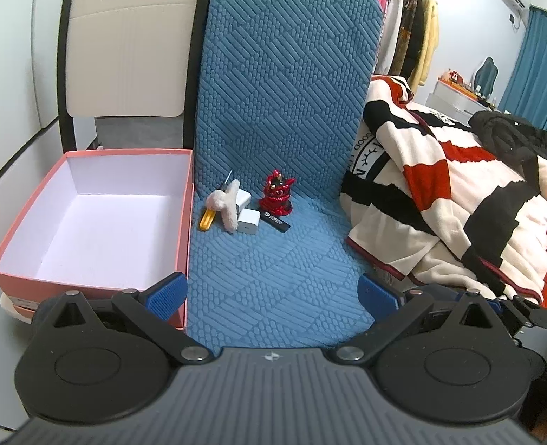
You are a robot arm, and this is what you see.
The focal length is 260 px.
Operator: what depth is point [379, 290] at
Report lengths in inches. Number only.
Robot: 4.5
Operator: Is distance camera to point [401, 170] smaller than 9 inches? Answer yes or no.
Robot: no
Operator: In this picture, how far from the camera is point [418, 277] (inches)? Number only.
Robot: 14.7
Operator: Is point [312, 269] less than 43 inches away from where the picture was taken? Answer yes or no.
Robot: yes
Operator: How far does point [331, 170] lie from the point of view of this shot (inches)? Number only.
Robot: 24.0
